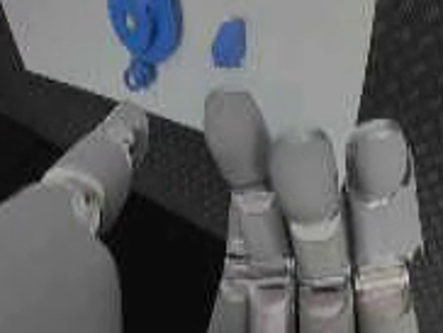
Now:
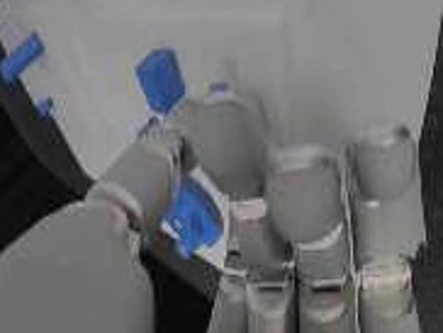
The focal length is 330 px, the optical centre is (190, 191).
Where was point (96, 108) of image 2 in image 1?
out of view
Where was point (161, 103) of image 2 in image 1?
out of view
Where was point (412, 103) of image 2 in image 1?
out of view
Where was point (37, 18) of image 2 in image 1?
out of view
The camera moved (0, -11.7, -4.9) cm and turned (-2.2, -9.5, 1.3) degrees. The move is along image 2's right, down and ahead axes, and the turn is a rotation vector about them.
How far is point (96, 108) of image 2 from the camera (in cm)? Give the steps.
Same point in image 1: out of view, so can't triangulate
Depth ~ 27.0 cm
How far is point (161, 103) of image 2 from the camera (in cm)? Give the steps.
Same point in image 1: out of view, so can't triangulate
Depth ~ 15.4 cm
